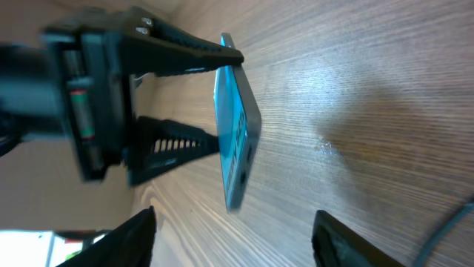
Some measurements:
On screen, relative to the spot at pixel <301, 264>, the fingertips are higher.
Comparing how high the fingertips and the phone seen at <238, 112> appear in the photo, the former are lower.
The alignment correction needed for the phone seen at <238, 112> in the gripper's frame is 0.1 in to the right and 1.1 in up.
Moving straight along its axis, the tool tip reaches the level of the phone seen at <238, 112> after 1.9 in.
